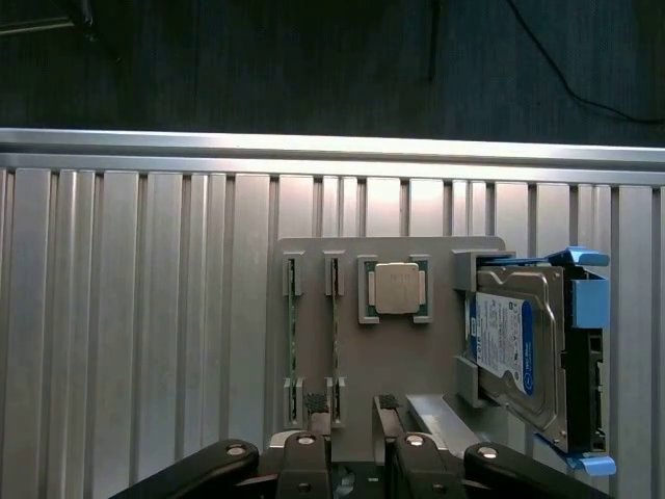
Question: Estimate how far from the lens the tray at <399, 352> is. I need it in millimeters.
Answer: 364 mm.

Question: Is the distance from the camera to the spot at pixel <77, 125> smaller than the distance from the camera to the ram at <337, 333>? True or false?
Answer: False.

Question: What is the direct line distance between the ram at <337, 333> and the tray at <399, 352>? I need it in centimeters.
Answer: 5.8 cm.

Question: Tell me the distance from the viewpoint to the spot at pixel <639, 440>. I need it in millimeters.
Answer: 375 mm.

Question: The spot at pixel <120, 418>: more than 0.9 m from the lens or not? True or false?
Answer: False.

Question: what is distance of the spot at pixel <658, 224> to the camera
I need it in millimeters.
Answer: 384 mm.

